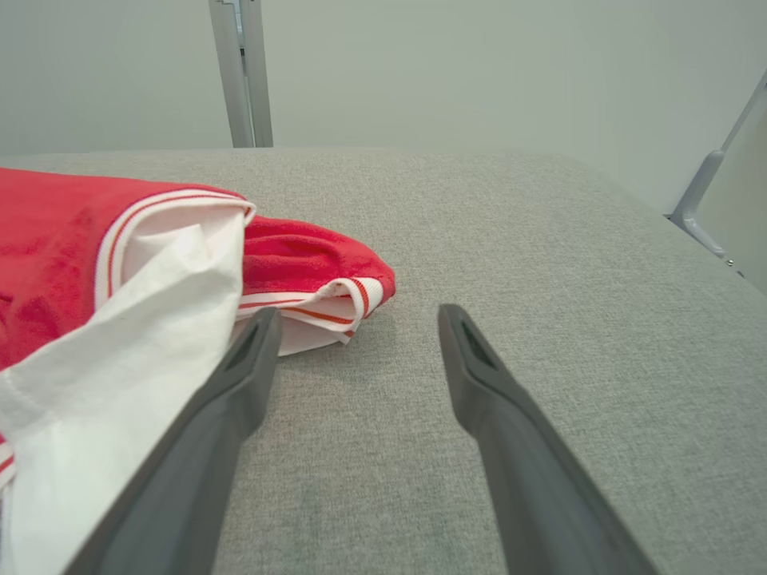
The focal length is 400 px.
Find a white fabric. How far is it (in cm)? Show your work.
Location: (84, 404)
Edge pixels: (1, 506), (228, 203)
Size in pixels = √((228 - 1)² + (506 - 203)²) = 379 px
True size ≈ 11.9 cm
Distance from the camera = focal length · true size / size in pixels = 400 · 11.9 / 379 = 12.6 cm
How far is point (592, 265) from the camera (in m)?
0.267
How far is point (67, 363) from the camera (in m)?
0.127
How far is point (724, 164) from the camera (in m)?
0.838
